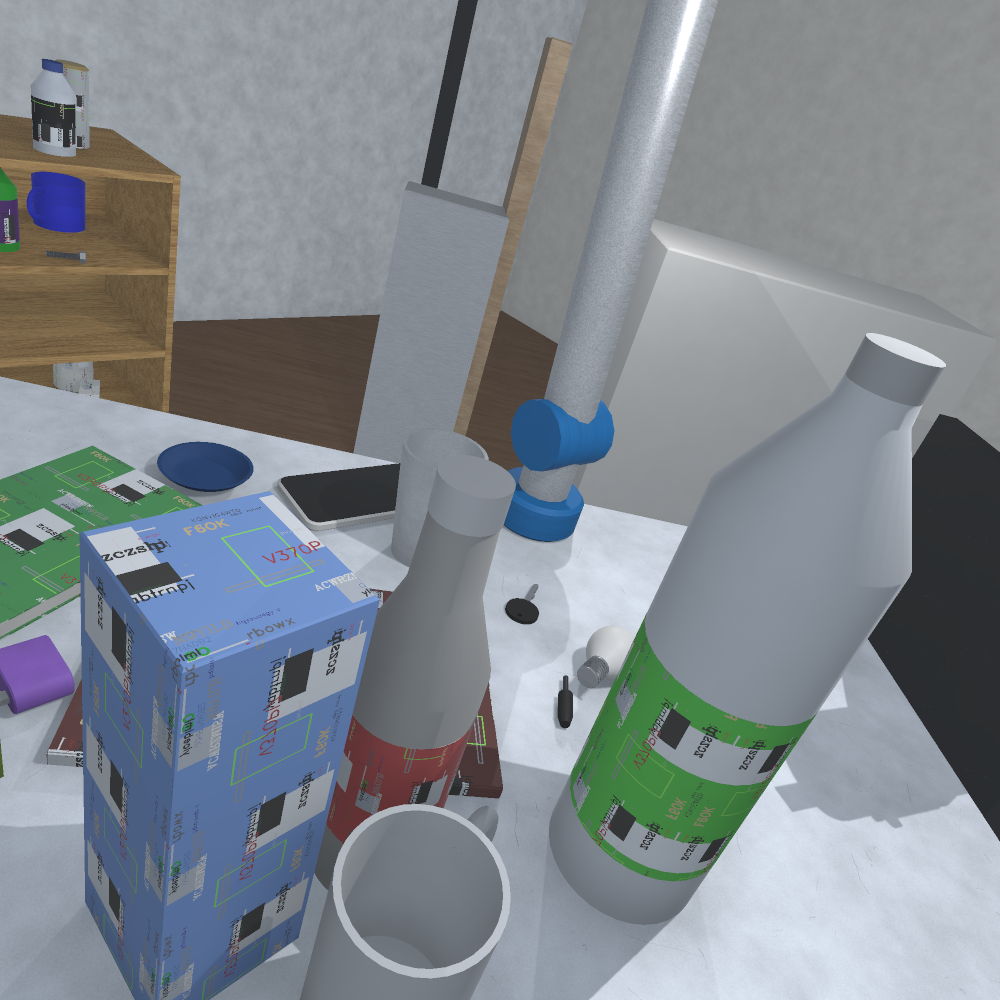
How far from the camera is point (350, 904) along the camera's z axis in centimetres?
33.0

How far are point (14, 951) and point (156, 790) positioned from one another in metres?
0.158

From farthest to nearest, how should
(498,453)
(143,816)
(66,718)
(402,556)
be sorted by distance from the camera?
1. (498,453)
2. (402,556)
3. (66,718)
4. (143,816)

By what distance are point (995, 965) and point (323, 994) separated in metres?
0.393

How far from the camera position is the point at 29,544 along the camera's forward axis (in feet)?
1.644

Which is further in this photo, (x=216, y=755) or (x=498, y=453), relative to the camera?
(x=498, y=453)

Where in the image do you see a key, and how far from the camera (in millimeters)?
(523, 608), 598 millimeters

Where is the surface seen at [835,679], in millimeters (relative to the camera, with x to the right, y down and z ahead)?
(142, 76, 324)

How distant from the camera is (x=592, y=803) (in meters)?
0.390

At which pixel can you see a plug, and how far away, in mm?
[565, 704], 512 mm

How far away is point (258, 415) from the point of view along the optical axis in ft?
8.234

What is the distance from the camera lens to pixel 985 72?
2.502 m

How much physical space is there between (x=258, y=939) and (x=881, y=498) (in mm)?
311

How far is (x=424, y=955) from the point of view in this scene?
0.356m

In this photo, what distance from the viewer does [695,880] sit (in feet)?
1.287

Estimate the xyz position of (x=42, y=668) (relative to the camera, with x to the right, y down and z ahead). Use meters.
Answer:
(-0.250, 0.092, 0.417)

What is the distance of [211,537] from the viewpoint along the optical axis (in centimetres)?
25.2

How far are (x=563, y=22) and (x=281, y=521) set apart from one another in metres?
3.855

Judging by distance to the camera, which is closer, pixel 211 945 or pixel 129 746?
pixel 129 746
